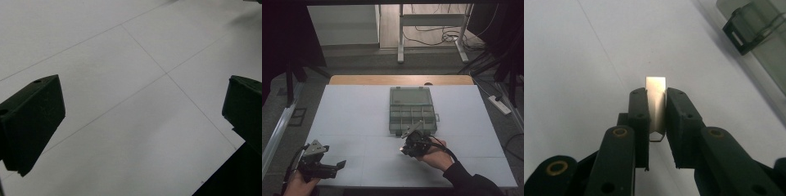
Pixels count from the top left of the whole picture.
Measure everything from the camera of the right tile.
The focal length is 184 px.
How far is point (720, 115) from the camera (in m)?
0.135
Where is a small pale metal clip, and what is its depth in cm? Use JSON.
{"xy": [655, 102], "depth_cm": 9.5}
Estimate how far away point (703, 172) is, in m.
0.065
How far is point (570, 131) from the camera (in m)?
0.142
